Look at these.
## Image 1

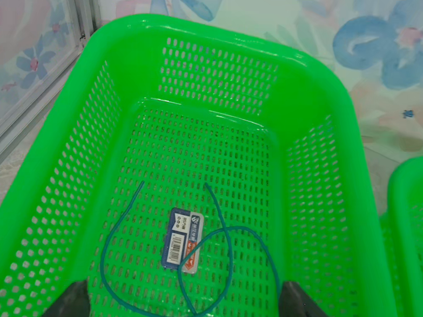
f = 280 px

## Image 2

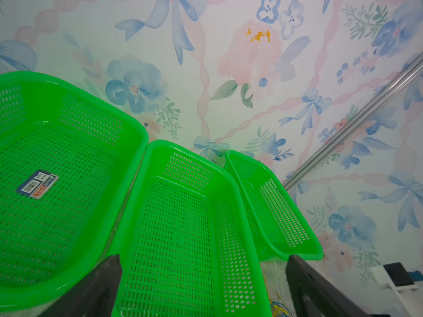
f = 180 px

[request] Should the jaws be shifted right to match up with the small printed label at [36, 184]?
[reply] No
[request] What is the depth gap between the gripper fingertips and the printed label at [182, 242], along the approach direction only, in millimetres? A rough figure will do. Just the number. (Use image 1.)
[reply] 139
